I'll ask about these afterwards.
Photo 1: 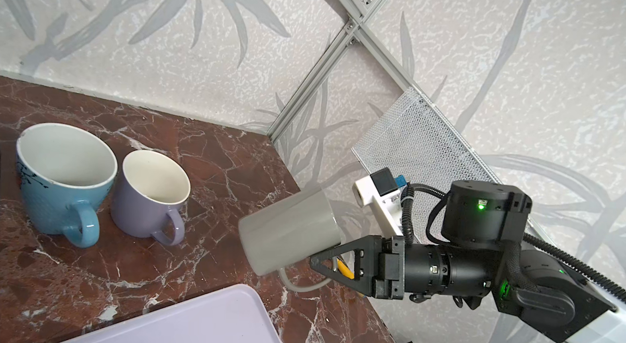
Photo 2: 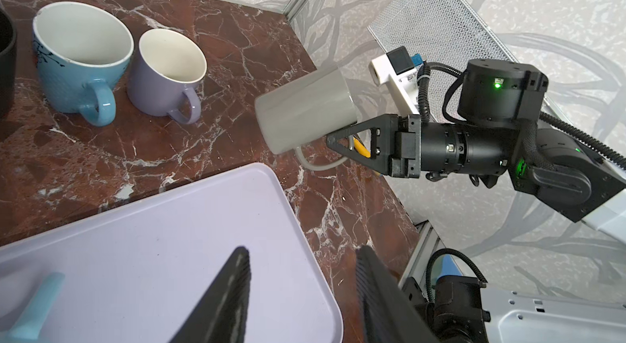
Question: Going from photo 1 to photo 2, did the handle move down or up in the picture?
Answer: up

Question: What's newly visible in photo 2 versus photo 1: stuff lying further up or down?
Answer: down

